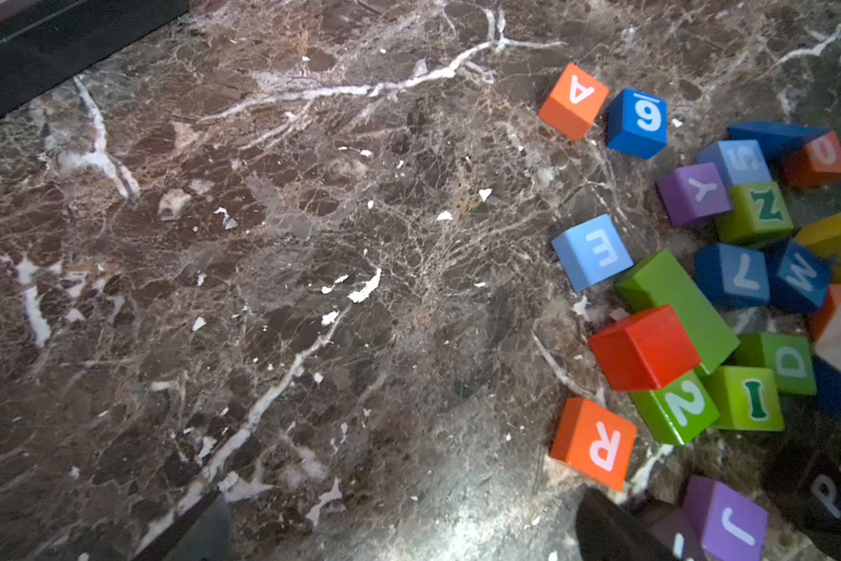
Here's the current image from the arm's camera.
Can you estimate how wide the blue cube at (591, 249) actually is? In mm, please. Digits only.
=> 32
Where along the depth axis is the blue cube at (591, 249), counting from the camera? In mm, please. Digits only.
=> 185
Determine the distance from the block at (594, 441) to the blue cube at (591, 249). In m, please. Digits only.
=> 0.089
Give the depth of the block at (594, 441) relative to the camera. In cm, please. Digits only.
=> 16.3
